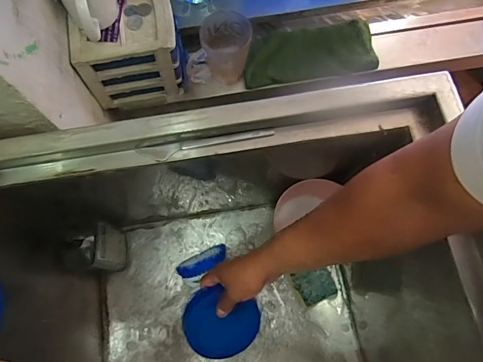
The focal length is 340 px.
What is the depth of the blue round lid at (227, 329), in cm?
54.6
